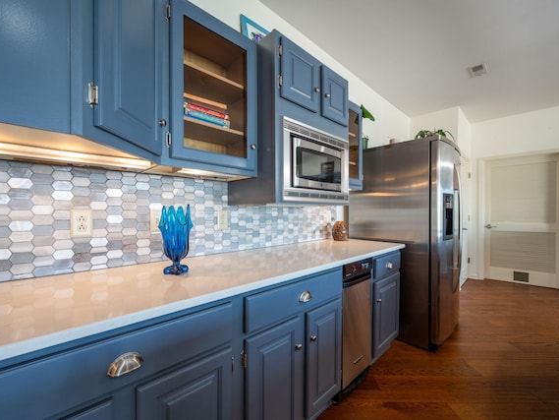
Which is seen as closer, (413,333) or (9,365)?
(9,365)

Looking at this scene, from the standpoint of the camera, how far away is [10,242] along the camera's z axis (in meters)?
0.89

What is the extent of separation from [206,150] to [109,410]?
1.04 metres

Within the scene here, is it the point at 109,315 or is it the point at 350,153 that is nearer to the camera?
the point at 109,315

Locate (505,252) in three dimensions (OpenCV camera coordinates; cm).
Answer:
(368, 69, 422)

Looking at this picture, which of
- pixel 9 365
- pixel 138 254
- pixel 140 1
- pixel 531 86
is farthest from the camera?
pixel 531 86

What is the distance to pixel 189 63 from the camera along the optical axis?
121 centimetres

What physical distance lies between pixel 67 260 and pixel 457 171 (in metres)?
2.99

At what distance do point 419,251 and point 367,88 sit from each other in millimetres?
2028

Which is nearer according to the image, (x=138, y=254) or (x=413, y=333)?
(x=138, y=254)

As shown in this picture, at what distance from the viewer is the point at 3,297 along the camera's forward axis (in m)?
0.73

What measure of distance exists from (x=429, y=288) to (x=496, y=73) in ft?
8.05

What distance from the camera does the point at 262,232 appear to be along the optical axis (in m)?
1.81

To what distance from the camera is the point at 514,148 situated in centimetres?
404

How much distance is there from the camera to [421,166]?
85.2 inches

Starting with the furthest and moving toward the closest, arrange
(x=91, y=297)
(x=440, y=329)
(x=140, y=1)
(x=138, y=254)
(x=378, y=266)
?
1. (x=440, y=329)
2. (x=378, y=266)
3. (x=138, y=254)
4. (x=140, y=1)
5. (x=91, y=297)

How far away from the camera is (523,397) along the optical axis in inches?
64.2

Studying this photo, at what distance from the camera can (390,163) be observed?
92.4 inches

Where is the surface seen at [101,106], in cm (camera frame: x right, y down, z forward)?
(-51, -30, 70)

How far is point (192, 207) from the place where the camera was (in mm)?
1424

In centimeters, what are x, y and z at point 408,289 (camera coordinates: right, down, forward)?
(112, 70, 223)

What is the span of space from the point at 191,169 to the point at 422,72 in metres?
2.81

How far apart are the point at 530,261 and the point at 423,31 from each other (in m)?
4.01
